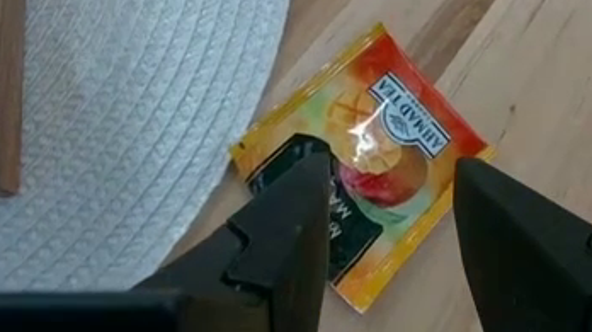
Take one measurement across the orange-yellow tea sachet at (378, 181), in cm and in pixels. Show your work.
Actual size ≈ 6.6 cm
Opposite edges: (297, 91), (427, 235)
Apparent size = sqrt((427 - 297)^2 + (235 - 91)^2) = 194 px
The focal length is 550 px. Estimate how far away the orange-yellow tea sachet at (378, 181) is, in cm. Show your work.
Distance = focal length * actual size / apparent size = 550 * 6.6 / 194 = 18.7 cm
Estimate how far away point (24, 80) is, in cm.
16.3
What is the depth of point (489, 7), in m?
0.227
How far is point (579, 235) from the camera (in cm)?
7.2
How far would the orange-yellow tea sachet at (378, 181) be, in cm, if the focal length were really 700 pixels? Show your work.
Distance = focal length * actual size / apparent size = 700 * 6.6 / 194 = 23.8 cm
